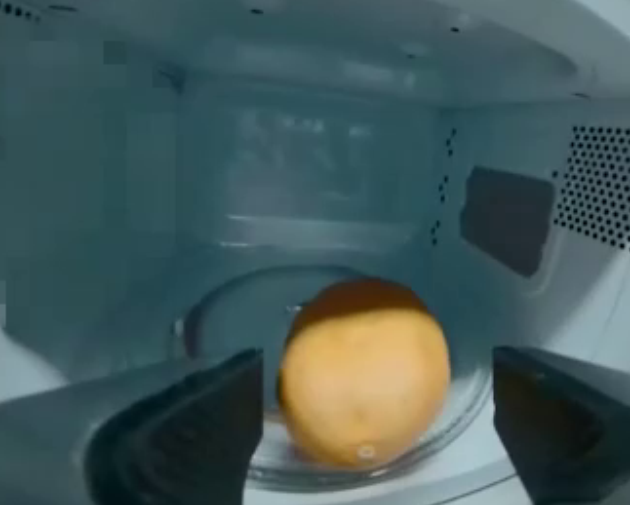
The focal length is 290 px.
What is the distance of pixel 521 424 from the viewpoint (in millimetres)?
62

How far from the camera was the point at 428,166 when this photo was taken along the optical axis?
12.31 inches

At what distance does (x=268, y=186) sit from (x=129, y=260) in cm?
15.3

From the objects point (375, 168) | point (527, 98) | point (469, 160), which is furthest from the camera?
point (375, 168)

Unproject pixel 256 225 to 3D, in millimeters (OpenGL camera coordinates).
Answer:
(-65, 29, -331)

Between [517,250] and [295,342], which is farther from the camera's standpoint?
[517,250]

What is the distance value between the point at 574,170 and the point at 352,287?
148mm

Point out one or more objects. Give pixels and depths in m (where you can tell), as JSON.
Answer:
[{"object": "orange", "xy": [363, 369], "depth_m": 0.091}, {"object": "glass plate", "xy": [209, 316]}]

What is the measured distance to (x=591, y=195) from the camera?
4.54 inches

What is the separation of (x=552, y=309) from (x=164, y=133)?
0.349 m

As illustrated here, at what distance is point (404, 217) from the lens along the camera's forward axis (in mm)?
341

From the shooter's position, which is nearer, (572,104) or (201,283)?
(572,104)

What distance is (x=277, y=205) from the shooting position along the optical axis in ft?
1.070

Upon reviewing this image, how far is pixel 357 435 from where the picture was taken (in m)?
0.085

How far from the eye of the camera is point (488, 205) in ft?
0.697

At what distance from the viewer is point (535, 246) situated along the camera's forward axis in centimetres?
16.2

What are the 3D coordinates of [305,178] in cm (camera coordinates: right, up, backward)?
(-1.2, 8.0, -31.6)

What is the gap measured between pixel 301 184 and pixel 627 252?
0.290m
